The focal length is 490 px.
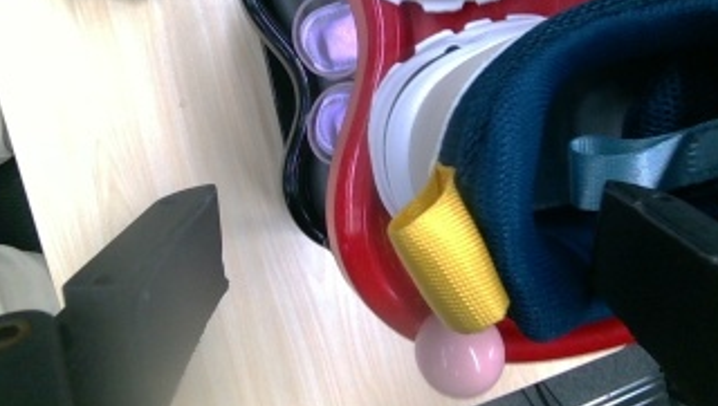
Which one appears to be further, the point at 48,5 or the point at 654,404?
the point at 654,404

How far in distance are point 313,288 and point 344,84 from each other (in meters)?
0.23

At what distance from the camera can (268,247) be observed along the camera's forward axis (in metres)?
0.49

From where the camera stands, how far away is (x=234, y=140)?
0.47 meters

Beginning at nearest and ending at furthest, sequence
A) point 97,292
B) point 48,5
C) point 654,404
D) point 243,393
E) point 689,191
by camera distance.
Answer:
point 97,292 → point 689,191 → point 48,5 → point 243,393 → point 654,404

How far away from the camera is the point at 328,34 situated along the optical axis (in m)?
0.36

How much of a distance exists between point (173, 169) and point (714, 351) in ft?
1.51

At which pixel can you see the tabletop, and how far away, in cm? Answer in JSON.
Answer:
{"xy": [191, 115], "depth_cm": 46.4}

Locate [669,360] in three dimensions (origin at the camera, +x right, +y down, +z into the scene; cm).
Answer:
(4.9, 2.5, 7.7)

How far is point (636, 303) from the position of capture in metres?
0.08

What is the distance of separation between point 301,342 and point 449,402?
0.18m

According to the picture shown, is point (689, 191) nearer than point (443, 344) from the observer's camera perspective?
Yes

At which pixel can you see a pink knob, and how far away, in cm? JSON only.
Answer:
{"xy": [461, 355], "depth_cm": 16.2}

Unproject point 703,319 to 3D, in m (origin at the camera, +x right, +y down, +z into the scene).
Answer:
(0.049, 0.017, 0.069)

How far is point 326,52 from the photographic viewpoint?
0.36m

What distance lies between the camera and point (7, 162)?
597mm

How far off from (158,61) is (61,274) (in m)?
0.22

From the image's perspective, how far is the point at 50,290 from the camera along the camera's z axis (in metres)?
0.53

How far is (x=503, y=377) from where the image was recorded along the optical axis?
56.2cm

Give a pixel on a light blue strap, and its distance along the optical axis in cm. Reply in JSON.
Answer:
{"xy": [674, 153], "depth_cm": 12.3}

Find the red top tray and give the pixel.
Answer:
(382, 238)
